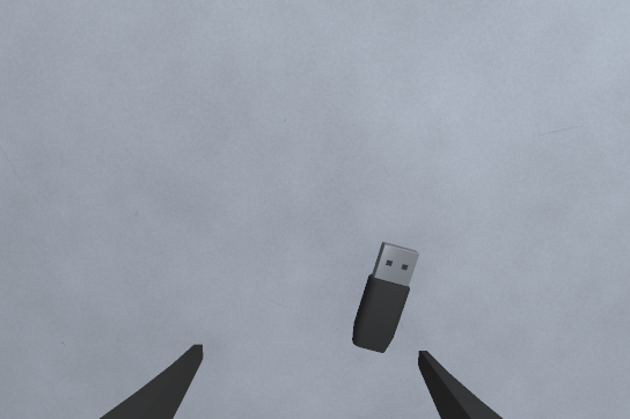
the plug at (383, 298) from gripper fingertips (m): 0.03
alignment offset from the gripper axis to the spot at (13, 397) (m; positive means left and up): [0.12, -0.02]
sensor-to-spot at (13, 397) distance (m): 0.13
